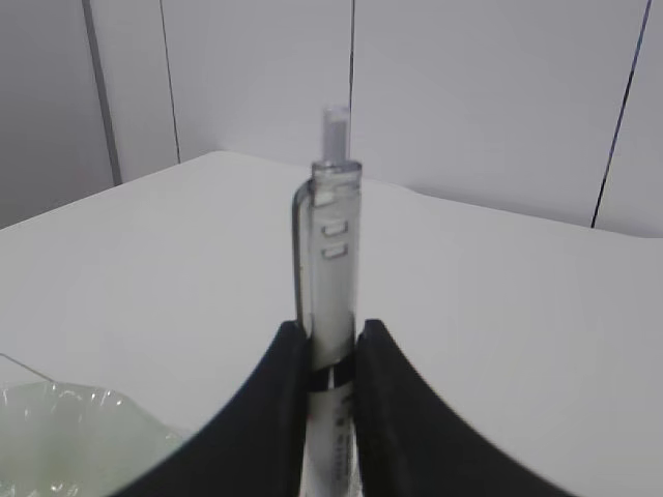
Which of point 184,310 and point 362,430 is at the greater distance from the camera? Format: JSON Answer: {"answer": "point 184,310"}
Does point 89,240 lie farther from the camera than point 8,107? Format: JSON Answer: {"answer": false}
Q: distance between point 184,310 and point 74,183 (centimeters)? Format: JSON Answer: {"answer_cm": 78.6}
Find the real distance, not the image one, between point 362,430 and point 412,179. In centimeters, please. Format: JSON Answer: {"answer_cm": 77.0}
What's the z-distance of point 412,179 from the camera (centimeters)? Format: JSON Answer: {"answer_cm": 85.5}
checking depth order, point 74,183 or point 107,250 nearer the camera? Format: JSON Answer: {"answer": "point 107,250"}
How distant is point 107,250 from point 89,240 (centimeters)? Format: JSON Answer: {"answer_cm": 4.3}
